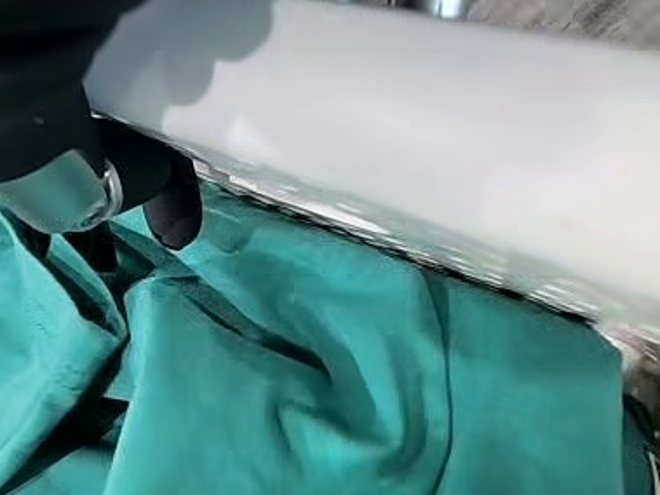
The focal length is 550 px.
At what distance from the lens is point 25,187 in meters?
0.08

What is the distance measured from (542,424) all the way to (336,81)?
0.11 meters

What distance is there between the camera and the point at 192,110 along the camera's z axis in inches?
3.27

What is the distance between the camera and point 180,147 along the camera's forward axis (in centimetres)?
9.7

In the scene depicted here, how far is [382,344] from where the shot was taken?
5.71 inches

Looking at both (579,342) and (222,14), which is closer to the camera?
(222,14)

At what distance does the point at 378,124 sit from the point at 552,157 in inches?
0.82

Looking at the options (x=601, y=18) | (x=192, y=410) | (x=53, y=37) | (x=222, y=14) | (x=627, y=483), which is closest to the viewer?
(x=53, y=37)

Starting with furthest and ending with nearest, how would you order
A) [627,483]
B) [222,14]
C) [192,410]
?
1. [627,483]
2. [192,410]
3. [222,14]

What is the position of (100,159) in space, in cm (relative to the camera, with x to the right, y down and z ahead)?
(-4.1, -1.6, 9.4)

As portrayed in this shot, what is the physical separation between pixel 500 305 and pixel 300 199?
74 mm

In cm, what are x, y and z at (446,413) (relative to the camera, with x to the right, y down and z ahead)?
(2.8, 4.1, 14.3)

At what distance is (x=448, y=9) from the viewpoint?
0.358 feet

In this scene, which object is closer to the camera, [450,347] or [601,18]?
[450,347]

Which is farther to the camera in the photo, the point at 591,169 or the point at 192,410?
the point at 192,410

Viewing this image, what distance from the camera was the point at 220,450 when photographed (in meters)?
0.14

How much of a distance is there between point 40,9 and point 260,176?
5.3 centimetres

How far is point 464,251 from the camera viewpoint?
76 mm

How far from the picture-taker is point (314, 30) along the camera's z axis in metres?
0.08

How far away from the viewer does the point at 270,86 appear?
0.256 feet

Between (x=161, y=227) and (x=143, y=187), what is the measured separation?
0.02 m

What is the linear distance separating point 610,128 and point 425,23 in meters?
0.03

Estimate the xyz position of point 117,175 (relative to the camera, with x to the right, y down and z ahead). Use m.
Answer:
(-0.041, -0.014, 0.101)
